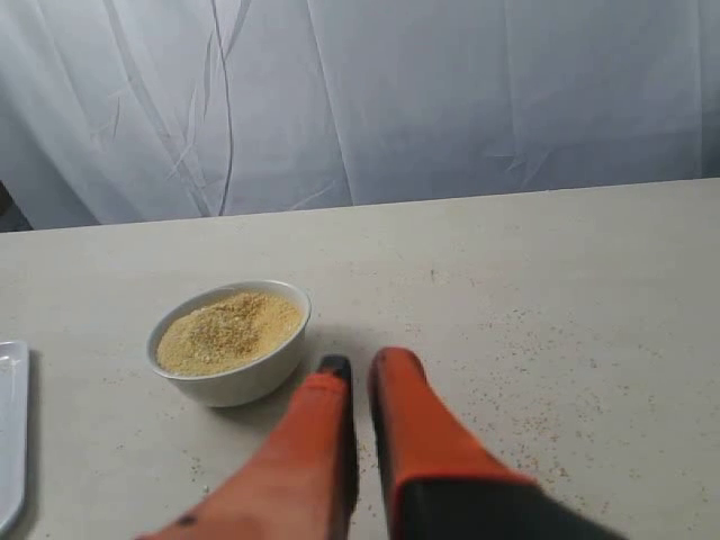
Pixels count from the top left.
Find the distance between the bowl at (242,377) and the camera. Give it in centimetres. 37.2 centimetres.
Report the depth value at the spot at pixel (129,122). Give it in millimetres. 878 millimetres.
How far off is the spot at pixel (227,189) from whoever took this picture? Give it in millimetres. 903 millimetres.
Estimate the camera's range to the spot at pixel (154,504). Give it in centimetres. 35.5 centimetres.
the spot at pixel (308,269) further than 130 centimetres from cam Nope.
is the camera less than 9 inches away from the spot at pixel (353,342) Nope.
